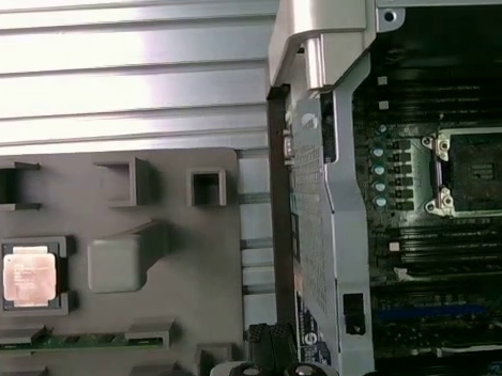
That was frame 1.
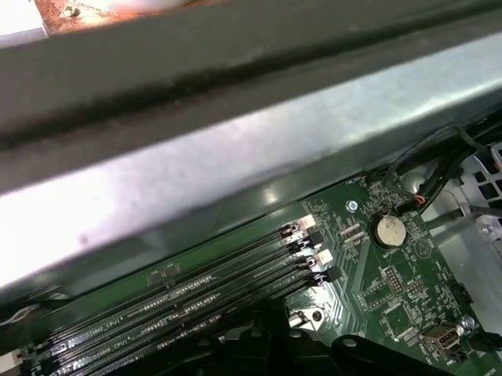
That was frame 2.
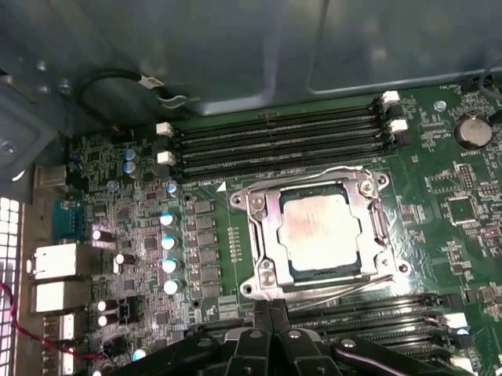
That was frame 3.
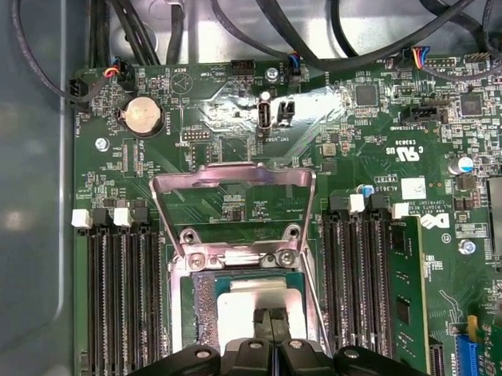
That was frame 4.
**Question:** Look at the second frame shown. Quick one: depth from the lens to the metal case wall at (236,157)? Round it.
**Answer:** 3 cm

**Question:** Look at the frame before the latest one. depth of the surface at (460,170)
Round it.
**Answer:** 20 cm

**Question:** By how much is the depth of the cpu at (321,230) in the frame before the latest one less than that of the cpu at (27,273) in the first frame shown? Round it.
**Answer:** 16 cm

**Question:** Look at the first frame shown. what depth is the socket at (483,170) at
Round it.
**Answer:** 36 cm

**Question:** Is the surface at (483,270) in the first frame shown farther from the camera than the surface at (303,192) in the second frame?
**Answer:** yes

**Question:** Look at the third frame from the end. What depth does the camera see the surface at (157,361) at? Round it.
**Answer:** 9 cm

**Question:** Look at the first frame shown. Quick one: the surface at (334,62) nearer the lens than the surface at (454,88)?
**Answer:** yes

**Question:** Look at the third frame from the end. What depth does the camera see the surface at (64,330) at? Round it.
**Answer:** 15 cm

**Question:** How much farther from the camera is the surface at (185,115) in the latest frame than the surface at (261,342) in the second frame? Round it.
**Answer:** 7 cm

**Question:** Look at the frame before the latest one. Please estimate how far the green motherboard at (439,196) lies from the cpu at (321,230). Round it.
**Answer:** 8 cm

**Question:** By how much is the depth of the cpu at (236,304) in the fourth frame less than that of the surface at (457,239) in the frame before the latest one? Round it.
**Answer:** 3 cm

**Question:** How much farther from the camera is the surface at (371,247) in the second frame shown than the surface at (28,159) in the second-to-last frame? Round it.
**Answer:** 3 cm

